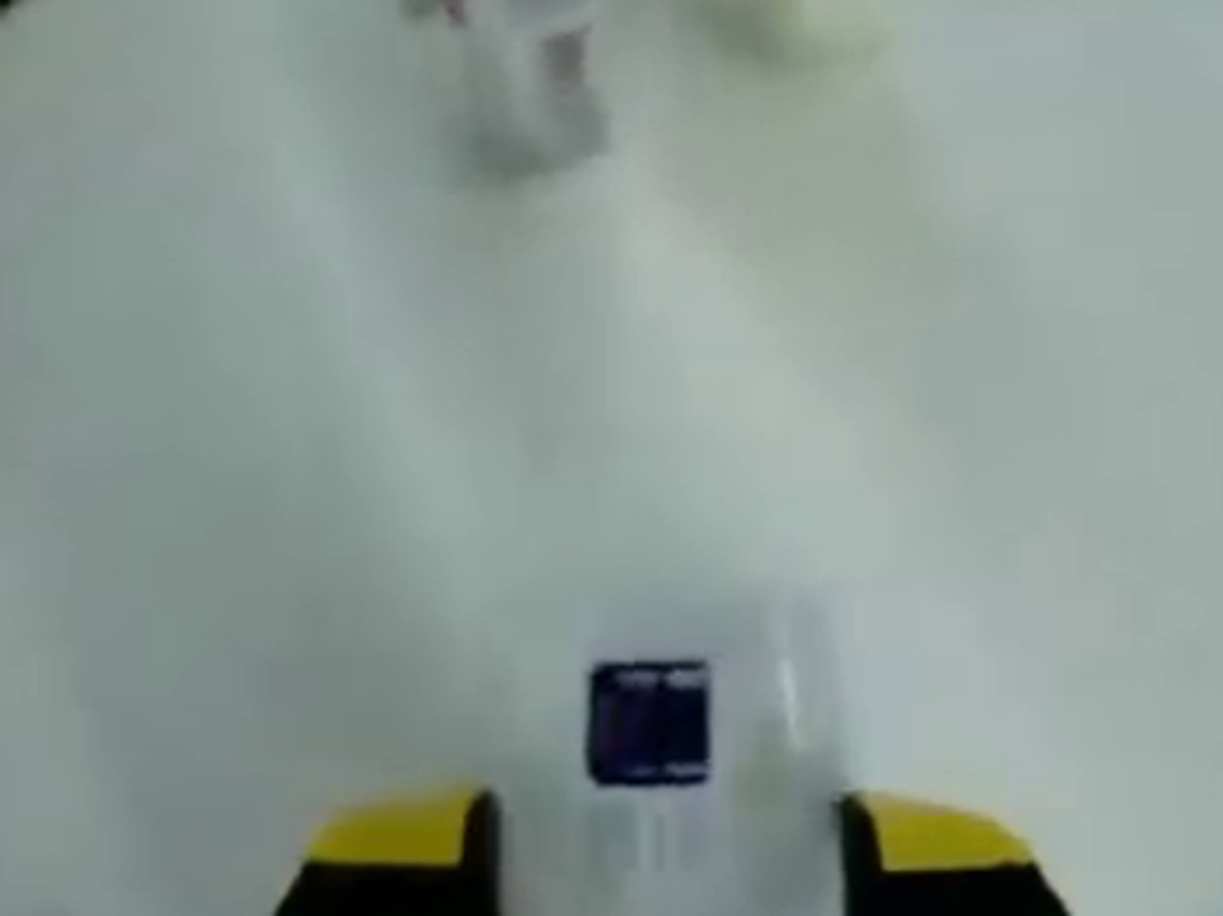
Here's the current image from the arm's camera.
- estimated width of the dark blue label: 0.9 inches
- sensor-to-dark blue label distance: 5.4 inches
